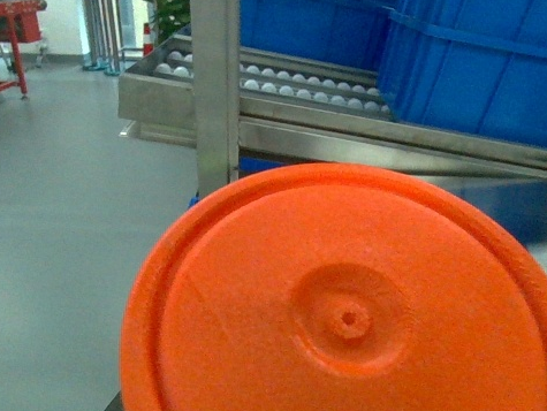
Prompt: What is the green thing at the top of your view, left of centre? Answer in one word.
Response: Plant

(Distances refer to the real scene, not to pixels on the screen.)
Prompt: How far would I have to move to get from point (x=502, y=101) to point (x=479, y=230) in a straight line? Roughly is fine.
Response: 83 cm

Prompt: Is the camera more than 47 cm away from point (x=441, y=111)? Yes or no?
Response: yes

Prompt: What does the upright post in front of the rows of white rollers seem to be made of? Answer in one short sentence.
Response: It seems to be made of metal.

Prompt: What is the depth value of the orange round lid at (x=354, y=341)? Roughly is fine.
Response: 7 cm

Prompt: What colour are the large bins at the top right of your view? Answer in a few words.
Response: Bright blue

